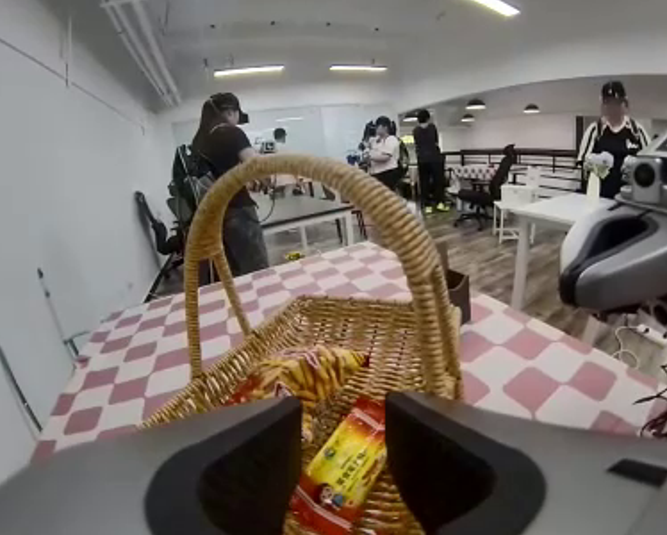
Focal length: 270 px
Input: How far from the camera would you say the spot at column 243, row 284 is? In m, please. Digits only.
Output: 0.84
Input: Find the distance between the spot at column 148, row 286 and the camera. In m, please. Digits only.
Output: 2.56
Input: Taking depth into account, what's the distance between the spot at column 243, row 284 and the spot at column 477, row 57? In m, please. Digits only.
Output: 5.18
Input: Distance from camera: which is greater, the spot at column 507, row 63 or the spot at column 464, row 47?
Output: spot at column 464, row 47
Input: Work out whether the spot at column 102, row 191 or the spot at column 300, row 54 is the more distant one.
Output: spot at column 300, row 54
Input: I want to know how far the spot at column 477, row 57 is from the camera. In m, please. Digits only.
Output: 3.46
